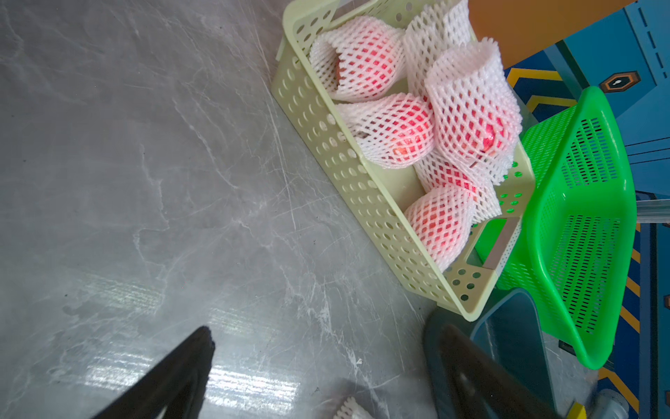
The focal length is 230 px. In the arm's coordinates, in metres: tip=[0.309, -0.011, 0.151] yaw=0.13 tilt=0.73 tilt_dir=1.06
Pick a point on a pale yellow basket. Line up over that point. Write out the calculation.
Pale yellow basket: at (378, 191)
Where the gripper would land: (257, 279)
Offset right in the image ≈ 0.082 m
Offset up in the image ≈ 0.072 m
Image right, in the arm's axes = (cos(yaw), sin(yaw)) = (cos(0.13), sin(0.13)) = (0.992, 0.130)
Image up, in the arm's axes = (-sin(yaw), cos(yaw)) = (-0.130, 0.992)
Move = offset right × image right + offset up × image up = 0.082 × (0.992, 0.130) + 0.072 × (-0.130, 0.992) = (0.072, 0.082) m
Target = tip + move = (0.309, -0.011) + (0.072, 0.082) = (0.381, 0.071) m
Distance to move = √(0.072² + 0.082²) = 0.109 m
Already lined up (within 0.02 m)? 0.109 ≥ 0.02, so no
